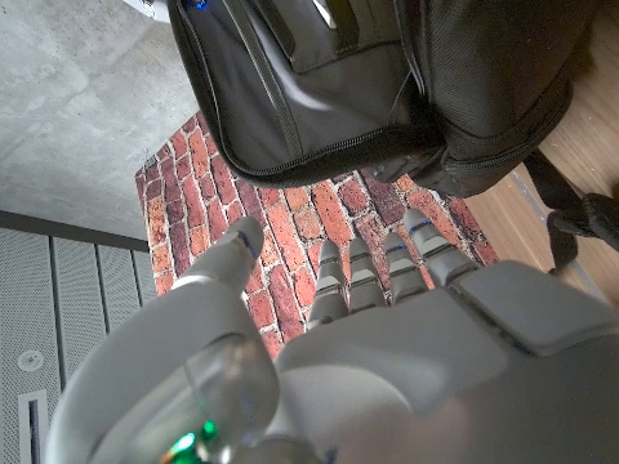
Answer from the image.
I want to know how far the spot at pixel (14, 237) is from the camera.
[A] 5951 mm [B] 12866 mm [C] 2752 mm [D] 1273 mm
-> [D]
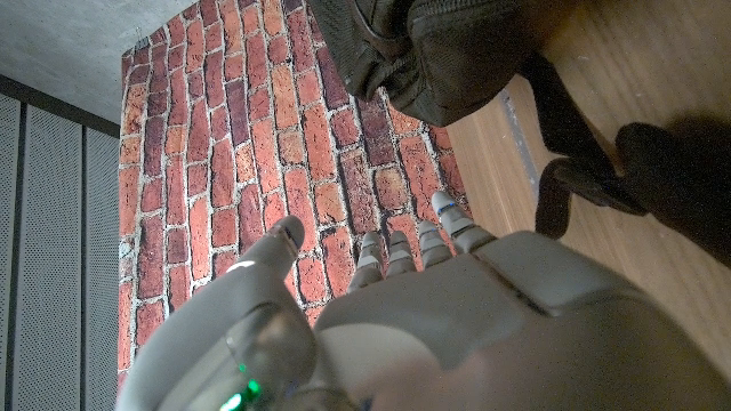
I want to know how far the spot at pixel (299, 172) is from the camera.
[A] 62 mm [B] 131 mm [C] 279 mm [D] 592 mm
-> [D]
